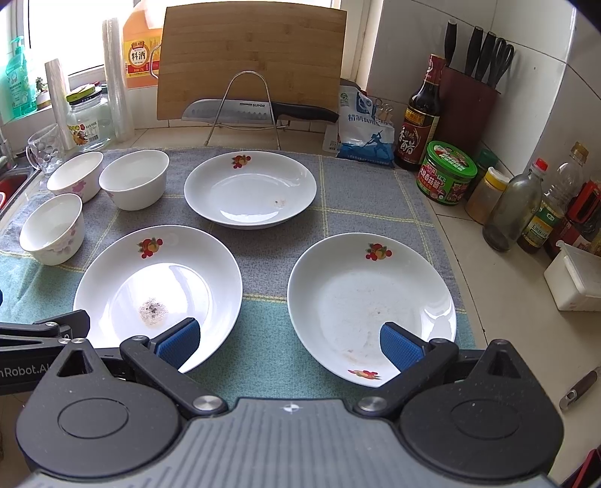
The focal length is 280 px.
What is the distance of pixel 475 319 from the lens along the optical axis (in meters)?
0.30

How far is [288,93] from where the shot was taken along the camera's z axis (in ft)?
1.53

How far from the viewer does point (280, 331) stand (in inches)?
10.93

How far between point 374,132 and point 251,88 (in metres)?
0.25

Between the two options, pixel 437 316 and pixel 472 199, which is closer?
pixel 437 316

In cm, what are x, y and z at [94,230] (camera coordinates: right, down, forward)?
(-29.6, -4.3, 34.5)

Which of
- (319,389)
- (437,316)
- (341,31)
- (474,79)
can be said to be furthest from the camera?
(341,31)

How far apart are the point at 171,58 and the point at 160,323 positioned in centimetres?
49.7

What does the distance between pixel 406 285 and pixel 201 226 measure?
0.28 m

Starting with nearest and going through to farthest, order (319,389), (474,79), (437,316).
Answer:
(319,389) < (437,316) < (474,79)

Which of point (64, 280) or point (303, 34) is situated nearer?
point (64, 280)

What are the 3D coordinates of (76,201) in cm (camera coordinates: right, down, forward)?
(-30.8, -8.2, 31.0)

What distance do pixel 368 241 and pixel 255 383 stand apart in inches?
8.06

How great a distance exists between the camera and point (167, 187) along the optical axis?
1.374ft

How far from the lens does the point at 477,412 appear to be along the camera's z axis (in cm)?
4.5

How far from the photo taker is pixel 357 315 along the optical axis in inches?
11.51

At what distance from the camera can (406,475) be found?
34 mm

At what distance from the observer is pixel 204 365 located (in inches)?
9.66

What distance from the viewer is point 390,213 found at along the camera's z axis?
413 mm

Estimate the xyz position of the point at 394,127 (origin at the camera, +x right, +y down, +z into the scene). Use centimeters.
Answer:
(21.1, -26.7, 49.8)

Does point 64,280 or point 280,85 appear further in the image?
point 280,85

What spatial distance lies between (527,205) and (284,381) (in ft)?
1.35

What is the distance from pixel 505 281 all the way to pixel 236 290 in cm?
39.2
